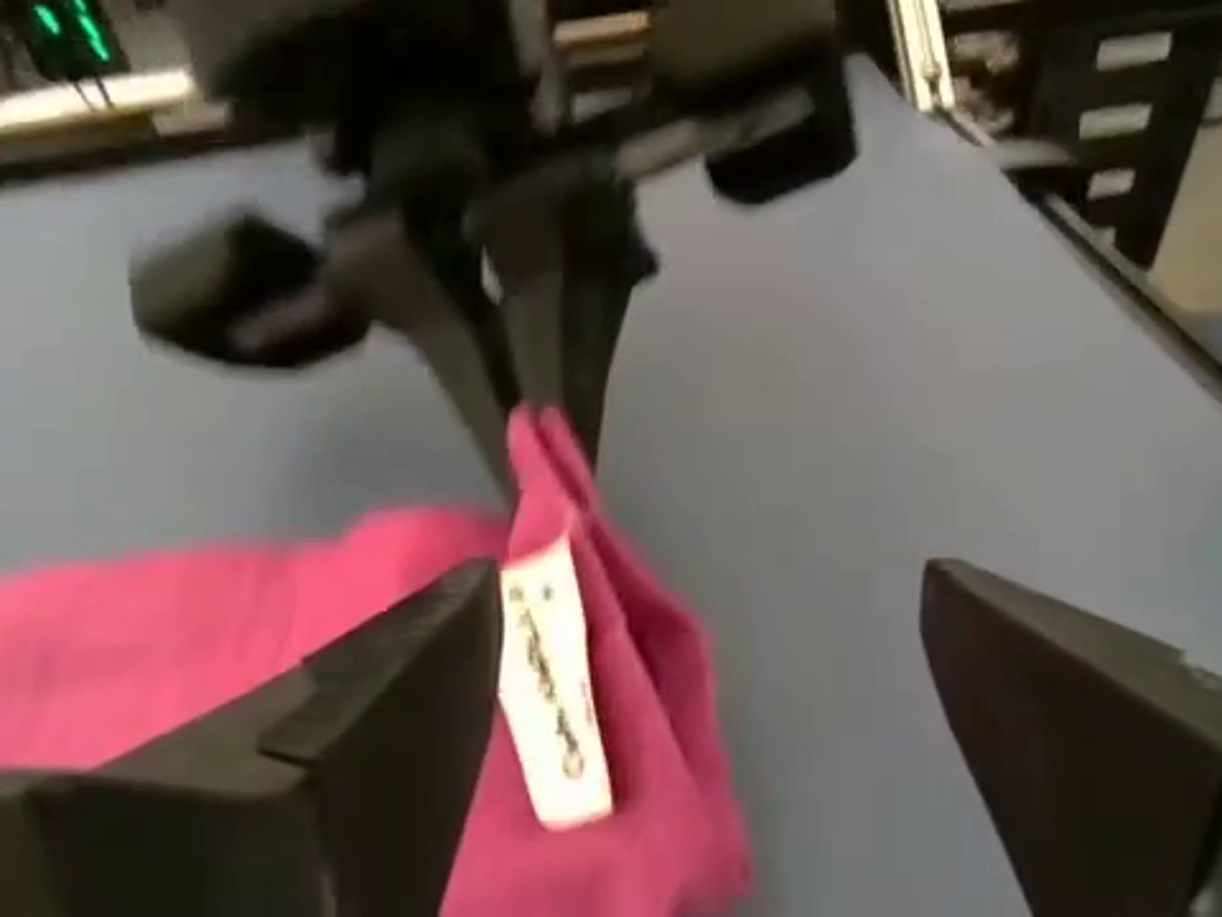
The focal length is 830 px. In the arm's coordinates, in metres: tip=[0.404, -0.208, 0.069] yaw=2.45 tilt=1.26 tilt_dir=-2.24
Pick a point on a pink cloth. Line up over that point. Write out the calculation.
Pink cloth: at (34, 671)
Going straight down, the gripper lands at: (729, 866)
Gap right in the image: about -0.178 m
Gap up in the image: about 0.062 m
Image right, in the arm's axes = (cos(yaw), sin(yaw)) = (cos(2.45), sin(2.45)) = (-0.770, 0.638)
Image up, in the arm's axes = (-sin(yaw), cos(yaw)) = (-0.638, -0.770)
Move = gap right * image right + gap up * image up = -0.178 * (-0.770, 0.638) + 0.062 * (-0.638, -0.770) = (0.098, -0.161) m
Target = tip + move = (0.404, -0.208) + (0.098, -0.161) = (0.502, -0.369) m
Distance to move = sqrt(0.098^2 + (-0.161)^2) = 0.188 m
Lined up already (within 0.02 m)? 0.188 >= 0.02, so no
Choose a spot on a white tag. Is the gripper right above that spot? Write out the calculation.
White tag: at (548, 709)
Going straight down, the gripper lands at: (729, 866)
Gap right in the image: about -0.033 m
Gap up in the image: about 0.023 m
Image right, in the arm's axes = (cos(yaw), sin(yaw)) = (cos(2.45), sin(2.45)) = (-0.770, 0.638)
Image up, in the arm's axes = (-sin(yaw), cos(yaw)) = (-0.638, -0.770)
Move = gap right * image right + gap up * image up = -0.033 * (-0.770, 0.638) + 0.023 * (-0.638, -0.770) = (0.011, -0.039) m
Target = tip + move = (0.404, -0.208) + (0.011, -0.039) = (0.415, -0.247) m
Distance to move = sqrt(0.011^2 + (-0.039)^2) = 0.041 m
Lined up (within 0.02 m)? 0.041 >= 0.02, so no
